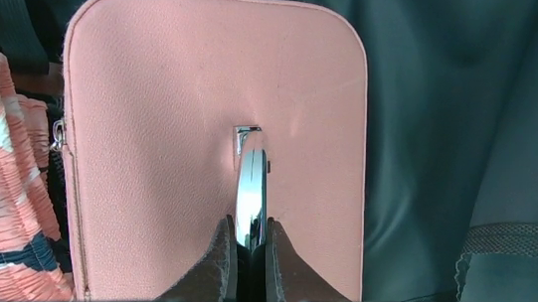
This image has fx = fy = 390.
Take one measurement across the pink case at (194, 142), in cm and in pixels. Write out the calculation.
Real size: about 12.5 cm
Edge pixels: (66, 142), (365, 143)
Size in the image = sqrt((365 - 66)^2 + (143 - 142)^2) = 299 px
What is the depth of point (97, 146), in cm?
13.4
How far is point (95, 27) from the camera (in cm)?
13.0
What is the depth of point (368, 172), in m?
0.281
